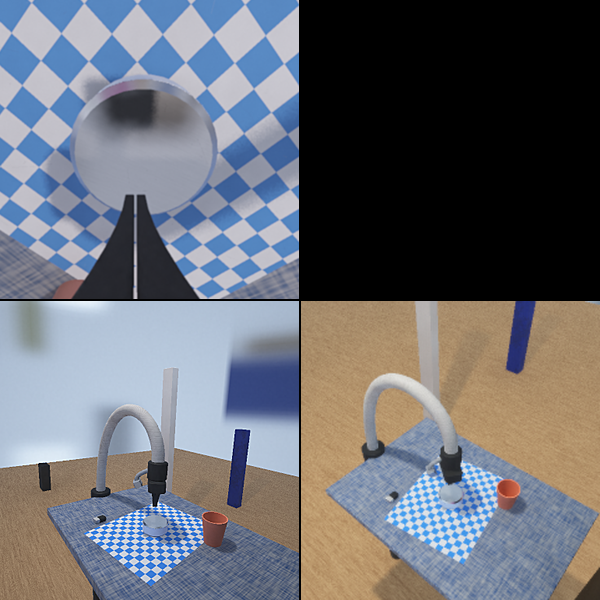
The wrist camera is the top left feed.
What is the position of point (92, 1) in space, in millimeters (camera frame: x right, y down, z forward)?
(-32, -81, 130)

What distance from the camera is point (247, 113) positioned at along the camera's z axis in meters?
0.155

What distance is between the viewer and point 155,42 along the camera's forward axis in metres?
0.138

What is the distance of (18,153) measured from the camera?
0.537 feet

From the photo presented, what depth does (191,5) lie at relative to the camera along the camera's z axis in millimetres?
132

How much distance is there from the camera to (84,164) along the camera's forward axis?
5.08 inches

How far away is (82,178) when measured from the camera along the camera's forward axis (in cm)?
13.3

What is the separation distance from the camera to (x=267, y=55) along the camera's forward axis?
142 millimetres

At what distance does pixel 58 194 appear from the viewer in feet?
0.584

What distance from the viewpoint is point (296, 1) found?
0.132m
